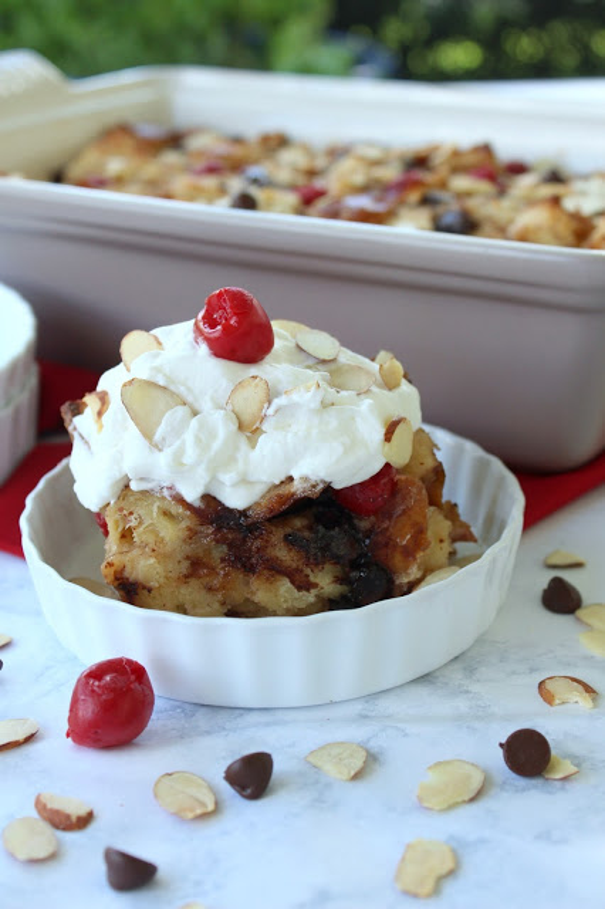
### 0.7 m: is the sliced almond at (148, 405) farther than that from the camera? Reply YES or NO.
NO

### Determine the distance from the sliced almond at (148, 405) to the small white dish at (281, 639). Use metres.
0.066 m

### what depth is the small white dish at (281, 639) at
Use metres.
0.402 m

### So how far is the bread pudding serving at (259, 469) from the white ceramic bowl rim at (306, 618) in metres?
0.038 m

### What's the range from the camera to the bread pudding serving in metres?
0.411 m

